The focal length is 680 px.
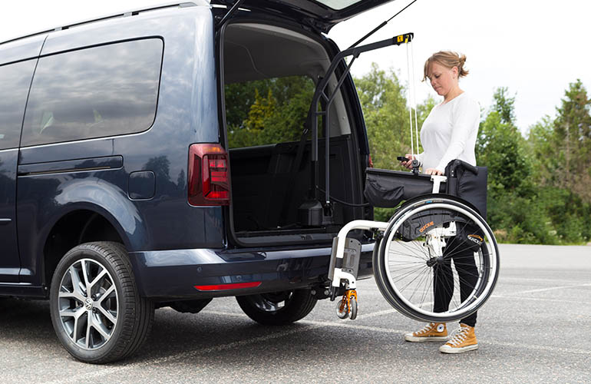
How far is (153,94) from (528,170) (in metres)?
33.0

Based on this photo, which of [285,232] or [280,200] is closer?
[285,232]

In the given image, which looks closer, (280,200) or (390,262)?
(390,262)

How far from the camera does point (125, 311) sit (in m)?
3.97

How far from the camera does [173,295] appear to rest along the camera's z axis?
3.86 metres

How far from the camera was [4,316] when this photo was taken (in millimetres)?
6234

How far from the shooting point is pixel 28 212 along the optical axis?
14.8 feet

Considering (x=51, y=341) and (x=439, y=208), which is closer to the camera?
(x=439, y=208)

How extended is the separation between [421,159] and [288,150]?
3.79ft

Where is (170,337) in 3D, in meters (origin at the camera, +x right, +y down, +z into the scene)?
(-0.96, 1.11, 5.20)

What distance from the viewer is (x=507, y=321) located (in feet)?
19.2

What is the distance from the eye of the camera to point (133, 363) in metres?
4.24

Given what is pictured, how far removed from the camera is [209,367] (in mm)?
4148

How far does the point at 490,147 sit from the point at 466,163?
1282 inches

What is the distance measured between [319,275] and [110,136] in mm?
1547

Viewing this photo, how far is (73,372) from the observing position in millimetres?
4043

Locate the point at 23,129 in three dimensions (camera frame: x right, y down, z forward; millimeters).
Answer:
(-1858, -427, 4656)

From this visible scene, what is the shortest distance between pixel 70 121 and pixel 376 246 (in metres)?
2.11

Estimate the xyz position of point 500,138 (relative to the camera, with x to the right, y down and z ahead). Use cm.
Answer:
(1050, -274, 3500)

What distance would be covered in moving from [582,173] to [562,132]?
7366mm

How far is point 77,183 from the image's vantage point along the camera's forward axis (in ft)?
13.8
